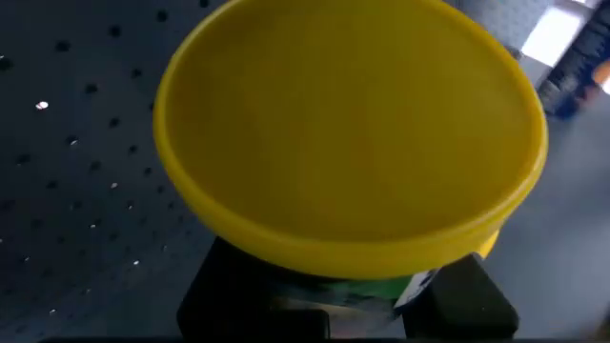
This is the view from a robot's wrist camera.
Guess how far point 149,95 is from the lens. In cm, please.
Looking through the camera, point 149,95 is about 22.1cm away.

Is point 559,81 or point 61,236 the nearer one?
For point 559,81 versus point 61,236, closer to the camera is point 61,236.

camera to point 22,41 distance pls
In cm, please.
Point 22,41 lies at roughly 16.5cm from the camera.

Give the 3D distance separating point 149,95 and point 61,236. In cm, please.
Going straight from point 149,95 to point 61,236 covers 13.6cm.

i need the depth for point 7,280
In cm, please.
Point 7,280 appears at a camera distance of 23.9cm.

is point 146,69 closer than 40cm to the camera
Yep

